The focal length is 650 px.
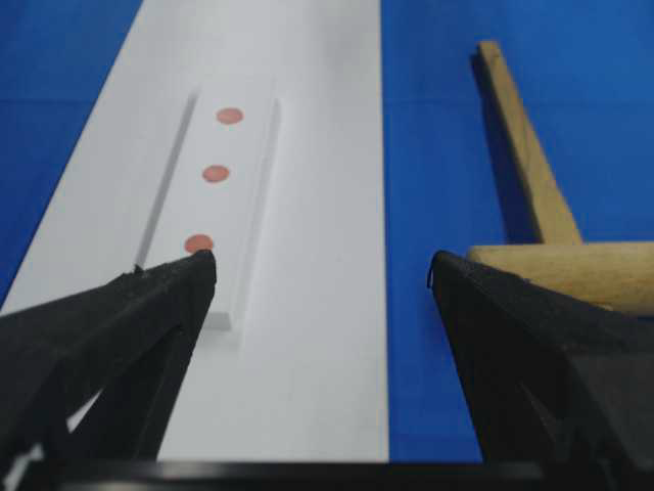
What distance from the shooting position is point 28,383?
92 mm

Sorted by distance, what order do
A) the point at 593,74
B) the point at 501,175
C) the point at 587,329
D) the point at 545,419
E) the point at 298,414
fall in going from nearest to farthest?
the point at 587,329 → the point at 545,419 → the point at 298,414 → the point at 501,175 → the point at 593,74

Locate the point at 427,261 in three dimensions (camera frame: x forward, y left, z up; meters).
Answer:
(0.408, -0.069, -0.009)

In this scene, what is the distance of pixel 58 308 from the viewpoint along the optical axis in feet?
0.379

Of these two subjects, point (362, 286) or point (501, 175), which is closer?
point (362, 286)

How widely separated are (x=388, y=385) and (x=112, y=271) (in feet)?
0.591

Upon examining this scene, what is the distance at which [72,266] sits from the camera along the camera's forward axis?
0.404 metres

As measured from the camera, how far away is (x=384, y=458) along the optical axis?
0.316 m

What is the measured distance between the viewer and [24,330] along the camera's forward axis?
0.104 metres

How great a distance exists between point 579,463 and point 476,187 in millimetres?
380

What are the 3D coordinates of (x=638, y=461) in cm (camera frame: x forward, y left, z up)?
(8.7, -4.3, -2.8)

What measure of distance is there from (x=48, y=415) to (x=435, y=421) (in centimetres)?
26.8

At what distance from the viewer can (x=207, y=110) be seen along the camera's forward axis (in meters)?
0.480

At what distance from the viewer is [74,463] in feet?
0.316

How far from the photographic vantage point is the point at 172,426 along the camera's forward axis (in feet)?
1.078

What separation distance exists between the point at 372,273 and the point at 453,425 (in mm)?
103

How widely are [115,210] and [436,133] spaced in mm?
240

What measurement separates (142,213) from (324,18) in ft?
0.897

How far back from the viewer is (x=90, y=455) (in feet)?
0.407

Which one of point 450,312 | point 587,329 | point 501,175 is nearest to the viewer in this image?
point 587,329

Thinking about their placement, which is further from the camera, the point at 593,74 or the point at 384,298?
the point at 593,74

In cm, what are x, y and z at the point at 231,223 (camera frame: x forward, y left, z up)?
(40.3, 5.2, 1.5)

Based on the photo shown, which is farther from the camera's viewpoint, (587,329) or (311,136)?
(311,136)
